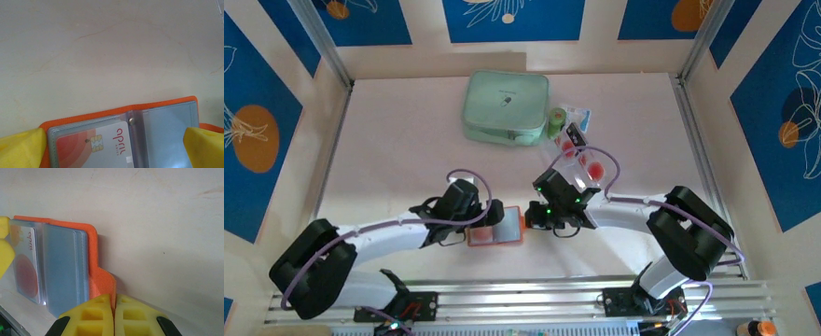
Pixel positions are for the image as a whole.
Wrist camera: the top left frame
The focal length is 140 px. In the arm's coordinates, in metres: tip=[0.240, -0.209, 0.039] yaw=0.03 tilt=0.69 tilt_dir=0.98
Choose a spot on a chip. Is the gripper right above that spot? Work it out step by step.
Chip: pixel (97, 143)
Spot straight below the gripper: (108, 131)
Error right in the image ≈ -0.008 m
Error up in the image ≈ -0.008 m
Image right, in the arm's axes = (cos(yaw), sin(yaw)) = (cos(0.03), sin(0.03)) = (1.000, 0.030)
Image up, in the arm's axes = (-sin(yaw), cos(yaw)) = (-0.030, 1.000)
Move = error right × image right + error up × image up = -0.008 × (1.000, 0.030) + (-0.008) × (-0.030, 1.000) = (-0.008, -0.008) m
Target = tip + move = (0.240, -0.209) + (-0.008, -0.008) = (0.232, -0.217) m
Length of the move = √((-0.008)² + (-0.008)²) = 0.011 m
Lined up (within 0.02 m)? 0.011 < 0.02, so yes
